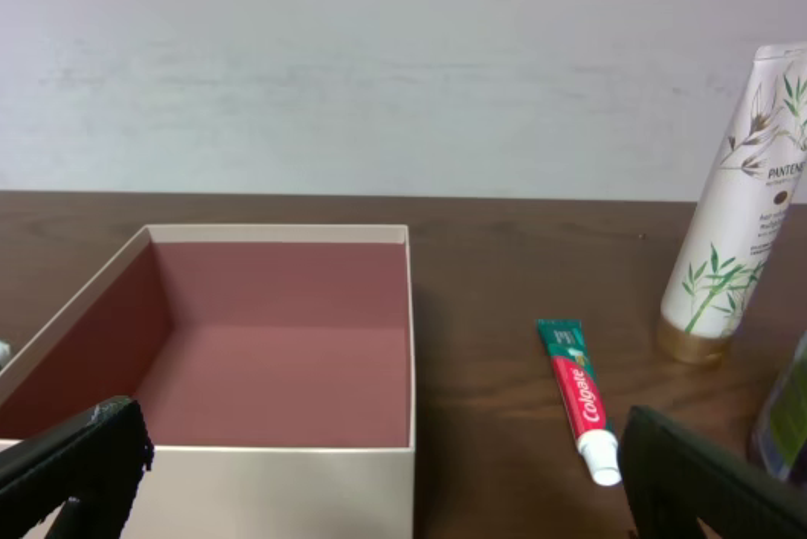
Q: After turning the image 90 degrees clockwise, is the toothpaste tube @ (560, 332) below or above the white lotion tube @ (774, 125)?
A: above
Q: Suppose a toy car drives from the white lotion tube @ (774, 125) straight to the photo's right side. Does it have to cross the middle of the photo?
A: no
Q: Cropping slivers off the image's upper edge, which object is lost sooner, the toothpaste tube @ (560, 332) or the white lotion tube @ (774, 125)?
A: the white lotion tube
